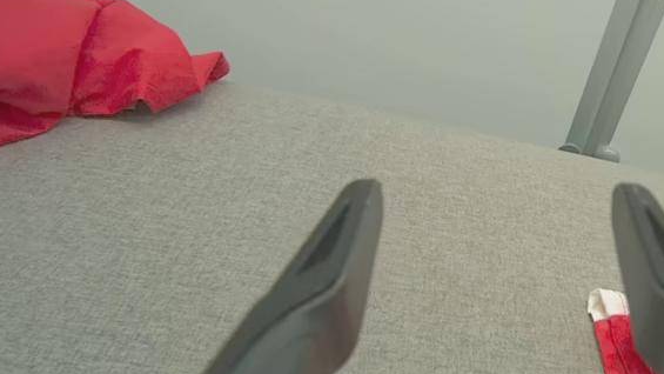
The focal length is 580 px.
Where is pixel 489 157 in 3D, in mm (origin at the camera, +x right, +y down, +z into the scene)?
(121, -23, 432)

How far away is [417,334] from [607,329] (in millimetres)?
96

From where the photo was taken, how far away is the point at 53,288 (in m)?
0.278

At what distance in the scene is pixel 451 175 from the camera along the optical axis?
390 mm

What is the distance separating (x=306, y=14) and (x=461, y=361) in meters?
0.593

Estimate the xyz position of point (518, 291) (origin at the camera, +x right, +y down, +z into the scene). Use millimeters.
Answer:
(98, 56, 294)

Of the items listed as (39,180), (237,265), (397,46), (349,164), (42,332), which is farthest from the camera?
(397,46)

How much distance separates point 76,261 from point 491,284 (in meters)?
0.196

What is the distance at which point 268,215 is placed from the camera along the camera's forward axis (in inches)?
12.99

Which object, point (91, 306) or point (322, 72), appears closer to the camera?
point (91, 306)

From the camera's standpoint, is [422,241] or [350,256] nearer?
[350,256]

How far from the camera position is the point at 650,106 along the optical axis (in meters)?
0.739

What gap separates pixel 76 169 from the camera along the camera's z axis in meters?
0.352

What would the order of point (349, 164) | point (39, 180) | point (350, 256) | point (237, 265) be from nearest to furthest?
point (350, 256) → point (237, 265) → point (39, 180) → point (349, 164)

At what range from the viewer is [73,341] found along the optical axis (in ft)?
0.839

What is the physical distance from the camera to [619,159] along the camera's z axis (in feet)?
2.586

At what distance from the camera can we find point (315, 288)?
0.271ft

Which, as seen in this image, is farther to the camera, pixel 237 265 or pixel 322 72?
pixel 322 72

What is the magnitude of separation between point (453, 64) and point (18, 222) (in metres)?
0.566

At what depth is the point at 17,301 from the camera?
0.888 feet

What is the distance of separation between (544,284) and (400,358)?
98 millimetres

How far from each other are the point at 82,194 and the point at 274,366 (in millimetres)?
287

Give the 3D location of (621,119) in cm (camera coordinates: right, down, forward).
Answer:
(41.1, -9.7, 75.9)
